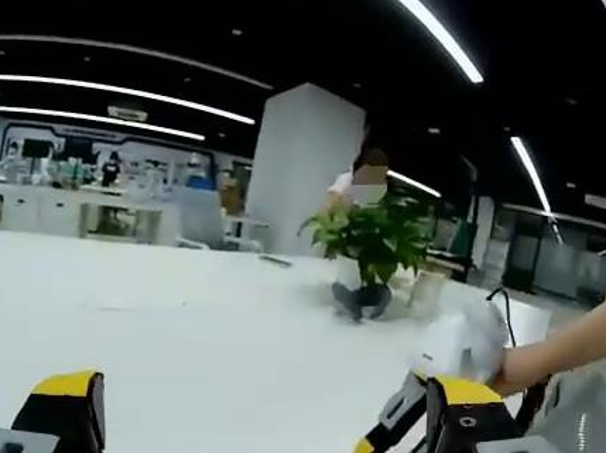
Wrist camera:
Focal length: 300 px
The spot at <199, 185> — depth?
2.72 m

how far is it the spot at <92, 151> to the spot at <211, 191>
3.17 m

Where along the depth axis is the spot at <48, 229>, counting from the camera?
1.70 m

